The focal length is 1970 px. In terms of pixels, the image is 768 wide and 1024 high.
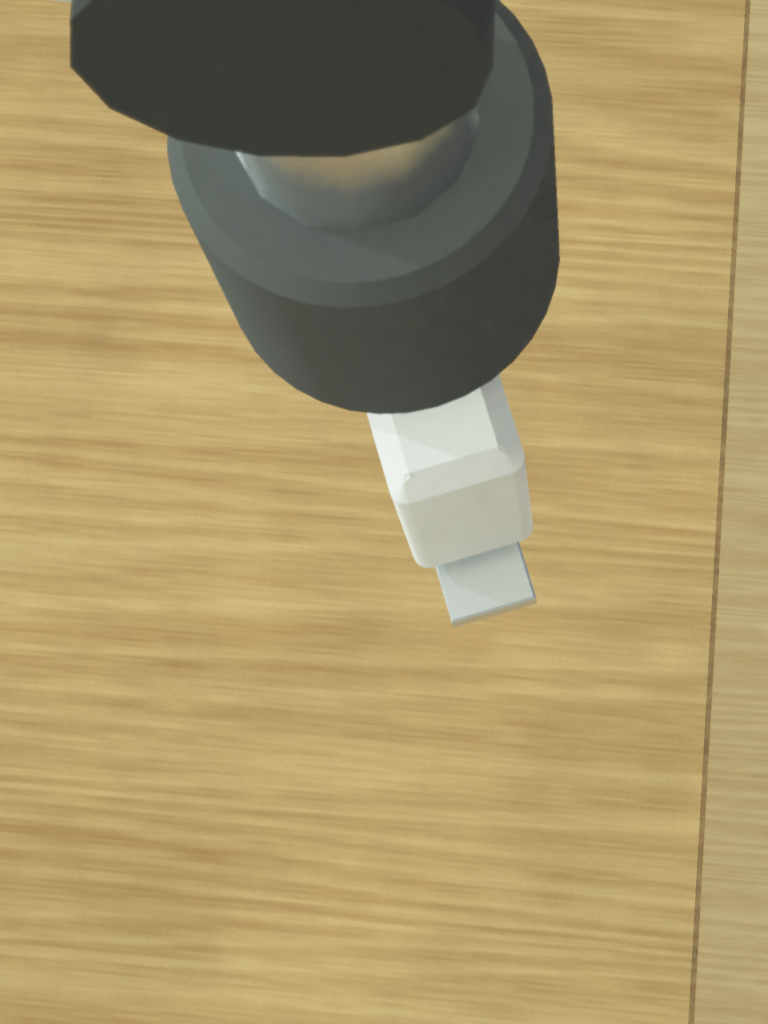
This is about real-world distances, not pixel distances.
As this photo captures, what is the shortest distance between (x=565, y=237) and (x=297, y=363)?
367mm

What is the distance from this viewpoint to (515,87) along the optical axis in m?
0.315

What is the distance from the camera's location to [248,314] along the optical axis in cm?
33.7

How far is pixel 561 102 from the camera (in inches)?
28.04

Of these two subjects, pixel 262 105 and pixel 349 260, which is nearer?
pixel 262 105

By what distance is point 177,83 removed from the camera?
0.812 feet

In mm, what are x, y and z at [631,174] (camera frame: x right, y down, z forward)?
(88, -120, 703)

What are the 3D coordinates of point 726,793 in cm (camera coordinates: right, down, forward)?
(21.6, 17.7, 124.3)

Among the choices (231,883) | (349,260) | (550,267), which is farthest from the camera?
(231,883)

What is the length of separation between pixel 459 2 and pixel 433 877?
0.451 metres

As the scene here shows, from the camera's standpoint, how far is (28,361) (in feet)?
2.293

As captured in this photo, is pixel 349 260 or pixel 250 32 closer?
pixel 250 32

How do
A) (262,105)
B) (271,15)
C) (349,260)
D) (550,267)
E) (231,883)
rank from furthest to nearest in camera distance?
1. (231,883)
2. (550,267)
3. (349,260)
4. (262,105)
5. (271,15)

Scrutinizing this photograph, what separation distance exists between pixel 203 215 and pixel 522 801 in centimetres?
36.9

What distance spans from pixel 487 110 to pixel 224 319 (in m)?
0.391

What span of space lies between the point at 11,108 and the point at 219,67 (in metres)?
0.505

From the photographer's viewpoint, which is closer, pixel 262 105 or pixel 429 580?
pixel 262 105

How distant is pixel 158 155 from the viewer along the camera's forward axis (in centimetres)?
71.7

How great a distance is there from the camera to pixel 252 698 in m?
0.662

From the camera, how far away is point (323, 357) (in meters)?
0.337

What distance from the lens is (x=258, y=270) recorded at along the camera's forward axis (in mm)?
313

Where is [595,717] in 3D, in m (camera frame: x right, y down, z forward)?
(0.070, 0.068, 0.653)

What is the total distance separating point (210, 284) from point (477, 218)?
0.401 m
